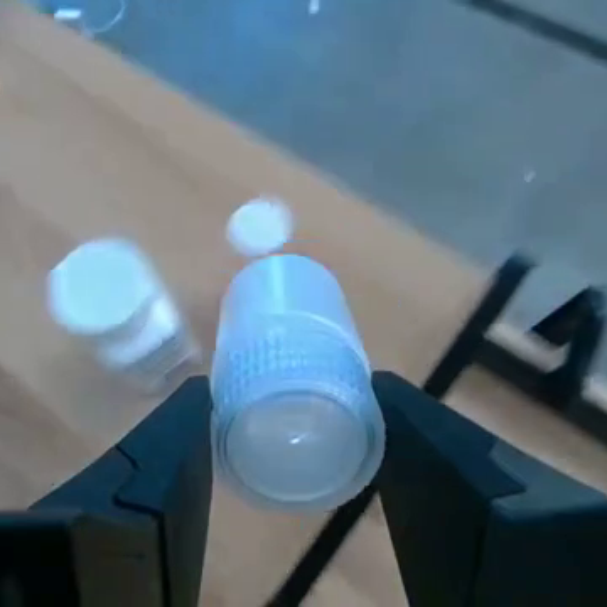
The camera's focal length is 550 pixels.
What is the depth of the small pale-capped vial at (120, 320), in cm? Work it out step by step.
Real span ~ 3.9 cm
Edge pixels: (92, 349), (161, 280)
Apparent span = sqrt((161 - 92)**2 + (349 - 280)**2) = 98 px
Depth = focal length * real span / apparent span = 550 * 3.9 / 98 = 21.9 cm
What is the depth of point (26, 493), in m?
0.413
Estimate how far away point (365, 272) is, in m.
0.293
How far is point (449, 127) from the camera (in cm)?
147.0
